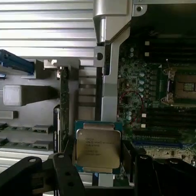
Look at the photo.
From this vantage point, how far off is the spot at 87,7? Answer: approx. 0.339 m
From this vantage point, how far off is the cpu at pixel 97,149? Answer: approx. 0.137 m
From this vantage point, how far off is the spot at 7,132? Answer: approx. 0.355 m
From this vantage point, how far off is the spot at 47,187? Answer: approx. 0.095 m
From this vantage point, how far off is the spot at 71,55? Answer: approx. 0.347 m
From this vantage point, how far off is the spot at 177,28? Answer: approx. 0.282 m
